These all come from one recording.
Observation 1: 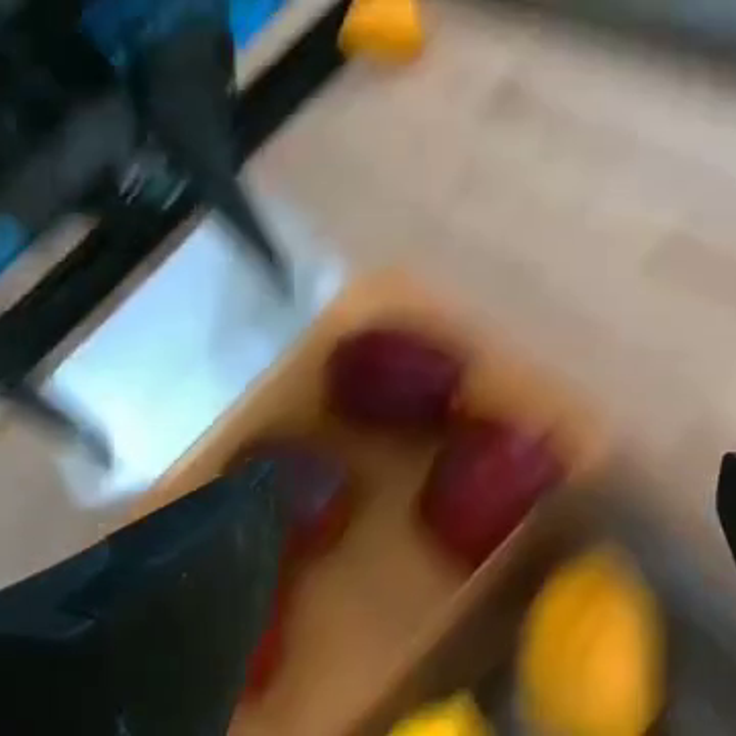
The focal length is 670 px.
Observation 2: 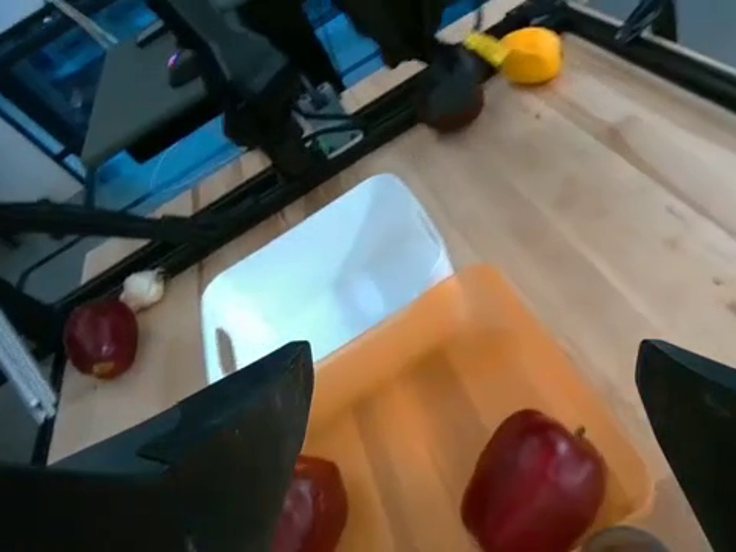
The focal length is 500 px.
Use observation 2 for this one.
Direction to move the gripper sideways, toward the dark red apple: right.
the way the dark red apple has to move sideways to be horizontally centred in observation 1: left.
